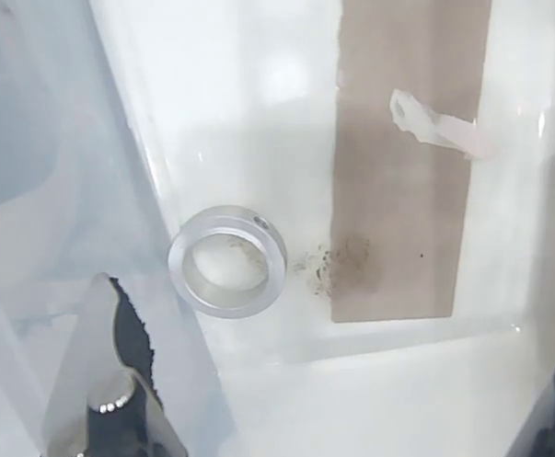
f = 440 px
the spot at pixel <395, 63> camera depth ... 17 cm
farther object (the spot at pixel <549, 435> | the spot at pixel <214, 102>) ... the spot at pixel <214, 102>
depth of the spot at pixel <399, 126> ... 18 cm
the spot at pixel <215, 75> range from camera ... 18 cm
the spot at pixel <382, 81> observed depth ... 17 cm
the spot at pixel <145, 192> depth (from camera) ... 19 cm
